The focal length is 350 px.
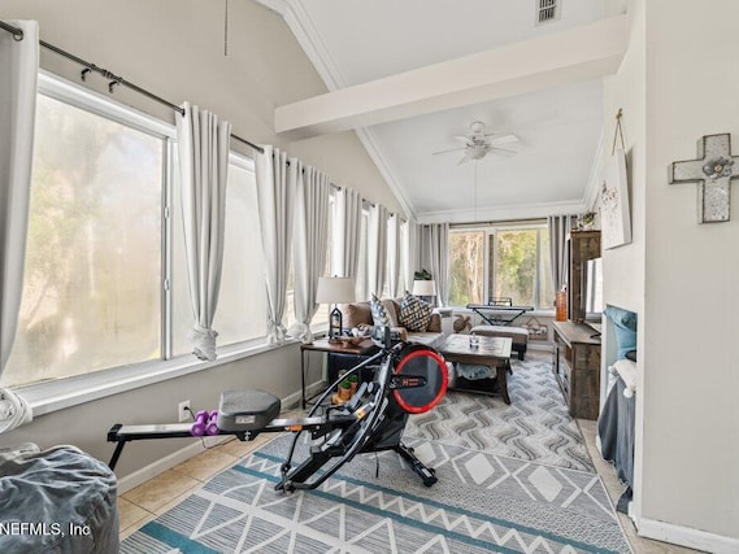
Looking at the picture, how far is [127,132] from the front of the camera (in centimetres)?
205

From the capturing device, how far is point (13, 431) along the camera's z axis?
1.49 meters

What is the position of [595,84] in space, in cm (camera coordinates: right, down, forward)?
(235, -200, 370)

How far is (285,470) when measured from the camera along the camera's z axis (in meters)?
1.91

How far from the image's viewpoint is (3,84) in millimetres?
1427

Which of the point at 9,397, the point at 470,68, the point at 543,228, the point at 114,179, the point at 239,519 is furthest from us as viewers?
the point at 543,228

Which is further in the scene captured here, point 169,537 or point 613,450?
point 613,450

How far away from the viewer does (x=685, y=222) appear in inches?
62.4

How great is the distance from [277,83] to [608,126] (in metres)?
2.76

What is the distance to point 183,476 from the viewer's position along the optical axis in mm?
2033

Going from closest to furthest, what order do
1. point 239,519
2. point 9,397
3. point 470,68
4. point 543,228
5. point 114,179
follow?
1. point 9,397
2. point 239,519
3. point 114,179
4. point 470,68
5. point 543,228

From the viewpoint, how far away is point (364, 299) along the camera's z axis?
5172 millimetres

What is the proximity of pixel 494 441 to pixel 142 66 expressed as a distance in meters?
3.35

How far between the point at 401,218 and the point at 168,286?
15.0 ft

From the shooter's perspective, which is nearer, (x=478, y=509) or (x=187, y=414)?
(x=478, y=509)

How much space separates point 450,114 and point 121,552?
472 cm

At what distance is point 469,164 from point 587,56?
3.14 metres

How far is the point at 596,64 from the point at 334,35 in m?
2.45

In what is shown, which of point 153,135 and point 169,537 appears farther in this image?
point 153,135

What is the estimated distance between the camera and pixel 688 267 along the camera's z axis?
1.58 m

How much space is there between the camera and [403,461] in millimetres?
2220

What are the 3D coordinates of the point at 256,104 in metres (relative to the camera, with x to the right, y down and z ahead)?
(-0.96, -1.46, 2.93)

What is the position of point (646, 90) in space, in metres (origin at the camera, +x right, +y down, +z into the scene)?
(1.27, -0.86, 1.64)
